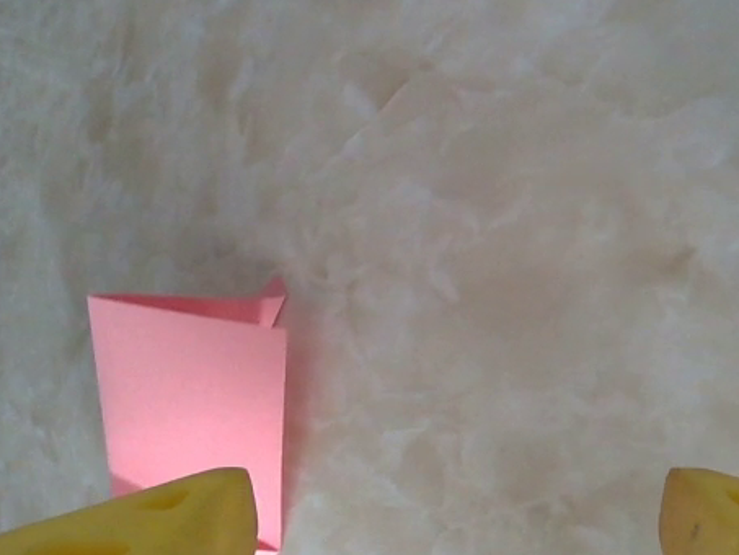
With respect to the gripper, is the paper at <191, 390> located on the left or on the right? left
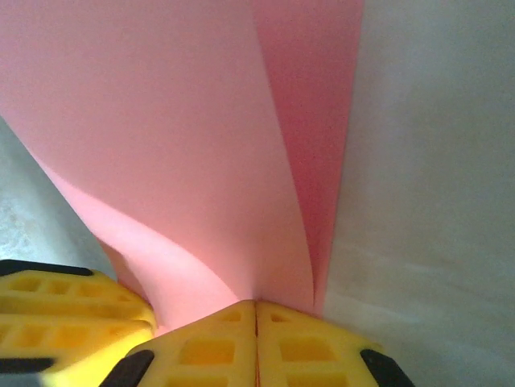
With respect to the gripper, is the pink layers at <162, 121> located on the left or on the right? left
